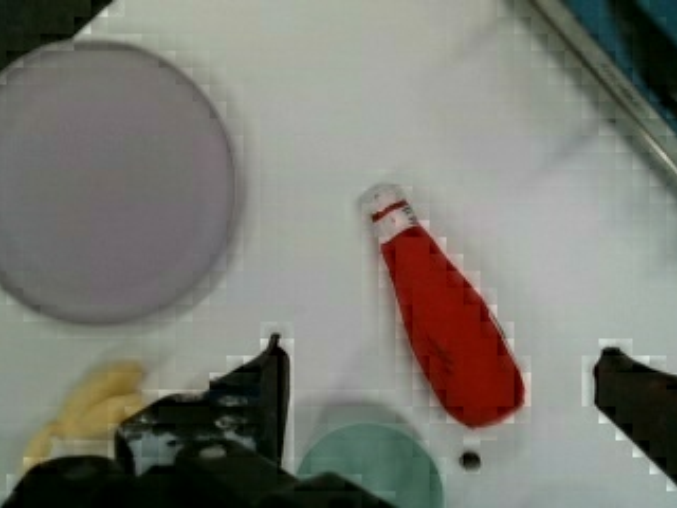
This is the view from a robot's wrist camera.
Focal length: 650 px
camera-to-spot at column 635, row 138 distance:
57.3 centimetres
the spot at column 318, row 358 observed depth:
56.5 centimetres
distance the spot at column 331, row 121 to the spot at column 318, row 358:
20.3 centimetres
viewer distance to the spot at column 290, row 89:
54.5 centimetres
